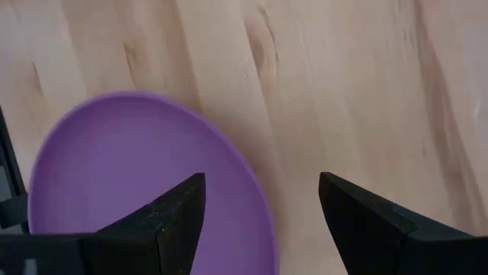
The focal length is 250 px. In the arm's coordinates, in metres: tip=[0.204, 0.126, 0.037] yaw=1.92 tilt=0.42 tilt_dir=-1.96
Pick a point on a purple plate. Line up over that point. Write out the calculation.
Purple plate: pixel (145, 190)
Going straight down, the gripper lands at: (284, 161)
Error right in the image ~ -0.106 m
Error up in the image ~ -0.027 m
Image right, in the arm's axes = (cos(yaw), sin(yaw)) = (cos(1.92), sin(1.92)) = (-0.342, 0.940)
Image up, in the arm's axes = (-sin(yaw), cos(yaw)) = (-0.940, -0.342)
Move = error right * image right + error up * image up = -0.106 * (-0.342, 0.940) + (-0.027) * (-0.940, -0.342) = (0.062, -0.090) m
New position = tip + move = (0.204, 0.126) + (0.062, -0.090) = (0.266, 0.036) m
Length of the move = sqrt(0.062**2 + (-0.090)**2) = 0.109 m
Lined up already (within 0.02 m)? 0.109 >= 0.02, so no
